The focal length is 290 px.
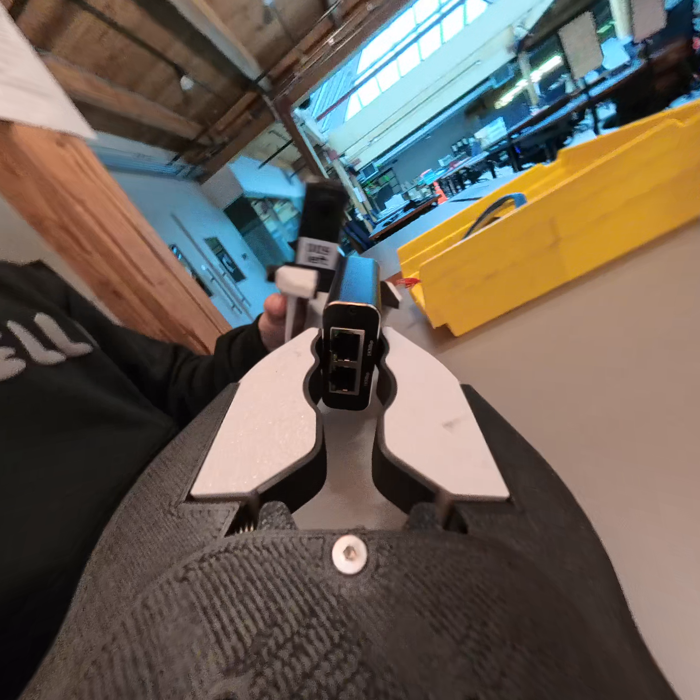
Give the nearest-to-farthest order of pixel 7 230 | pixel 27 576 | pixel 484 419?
pixel 484 419 → pixel 27 576 → pixel 7 230

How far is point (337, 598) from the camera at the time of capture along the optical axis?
45 millimetres

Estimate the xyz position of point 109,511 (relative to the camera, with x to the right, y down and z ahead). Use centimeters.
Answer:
(-20.2, 13.5, 24.6)

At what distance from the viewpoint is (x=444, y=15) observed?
183.69 inches

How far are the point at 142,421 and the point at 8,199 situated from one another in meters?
0.85

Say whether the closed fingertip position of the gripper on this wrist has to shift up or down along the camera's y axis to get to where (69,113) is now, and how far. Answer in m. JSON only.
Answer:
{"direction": "up", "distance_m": 0.620}

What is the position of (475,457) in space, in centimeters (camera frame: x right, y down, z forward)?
(3.0, 2.6, 7.1)

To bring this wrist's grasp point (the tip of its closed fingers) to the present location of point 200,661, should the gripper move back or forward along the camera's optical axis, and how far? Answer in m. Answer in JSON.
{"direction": "back", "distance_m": 0.105}

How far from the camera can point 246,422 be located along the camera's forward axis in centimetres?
8.0

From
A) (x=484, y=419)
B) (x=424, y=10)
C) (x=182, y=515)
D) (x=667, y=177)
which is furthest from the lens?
(x=424, y=10)

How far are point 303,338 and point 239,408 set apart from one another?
0.04m

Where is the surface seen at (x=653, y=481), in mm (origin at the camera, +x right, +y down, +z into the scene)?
(146, 63, 141)

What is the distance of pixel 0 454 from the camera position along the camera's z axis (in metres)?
0.22

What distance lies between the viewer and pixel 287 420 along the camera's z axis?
0.264 ft

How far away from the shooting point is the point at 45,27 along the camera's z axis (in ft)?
7.71

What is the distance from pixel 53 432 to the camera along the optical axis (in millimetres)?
249

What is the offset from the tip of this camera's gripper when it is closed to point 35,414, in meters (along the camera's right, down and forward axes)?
(-0.263, 0.062, 0.100)

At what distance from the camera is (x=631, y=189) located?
278 millimetres

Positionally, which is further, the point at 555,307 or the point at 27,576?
the point at 555,307

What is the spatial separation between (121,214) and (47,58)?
10.869ft

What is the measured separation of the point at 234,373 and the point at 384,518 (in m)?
0.26

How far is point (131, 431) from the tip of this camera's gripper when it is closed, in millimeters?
290

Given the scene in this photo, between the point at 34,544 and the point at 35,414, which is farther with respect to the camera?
the point at 35,414

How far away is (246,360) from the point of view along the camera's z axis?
1.202ft

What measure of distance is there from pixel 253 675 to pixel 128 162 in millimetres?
4936

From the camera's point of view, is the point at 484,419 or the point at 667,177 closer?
the point at 484,419

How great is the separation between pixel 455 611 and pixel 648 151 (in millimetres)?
397
